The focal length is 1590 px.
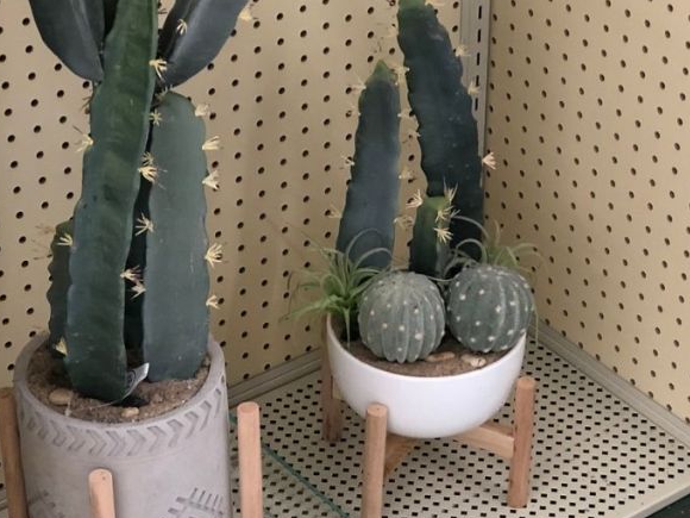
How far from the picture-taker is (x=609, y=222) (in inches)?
68.4

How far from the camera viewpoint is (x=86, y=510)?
1.31 meters

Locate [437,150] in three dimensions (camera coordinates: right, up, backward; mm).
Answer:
(90, 106, -1574)

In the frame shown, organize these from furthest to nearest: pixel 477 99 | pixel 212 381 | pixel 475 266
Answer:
pixel 477 99 > pixel 475 266 > pixel 212 381

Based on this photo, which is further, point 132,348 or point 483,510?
point 483,510

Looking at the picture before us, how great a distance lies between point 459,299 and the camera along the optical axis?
1539mm

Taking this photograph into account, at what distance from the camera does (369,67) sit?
1.71m

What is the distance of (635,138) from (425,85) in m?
0.26

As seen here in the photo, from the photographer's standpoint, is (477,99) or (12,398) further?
(477,99)

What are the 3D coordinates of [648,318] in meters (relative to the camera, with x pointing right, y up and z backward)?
(0.33, -0.06, -1.73)

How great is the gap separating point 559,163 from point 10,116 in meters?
0.63

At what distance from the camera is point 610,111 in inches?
66.2

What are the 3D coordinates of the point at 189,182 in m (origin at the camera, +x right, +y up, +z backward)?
(-0.12, 0.06, -1.23)

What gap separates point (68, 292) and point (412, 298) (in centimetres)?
38

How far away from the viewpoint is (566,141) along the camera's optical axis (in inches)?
69.1

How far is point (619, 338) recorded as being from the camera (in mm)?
1788

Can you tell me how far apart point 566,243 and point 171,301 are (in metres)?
0.67

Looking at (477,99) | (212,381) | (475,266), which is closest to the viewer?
(212,381)

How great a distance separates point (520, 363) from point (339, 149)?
1.07 feet

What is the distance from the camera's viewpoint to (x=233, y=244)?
1.70 m

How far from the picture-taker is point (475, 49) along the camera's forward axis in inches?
71.0

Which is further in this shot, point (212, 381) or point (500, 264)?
point (500, 264)

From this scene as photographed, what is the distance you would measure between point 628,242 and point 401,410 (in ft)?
1.13
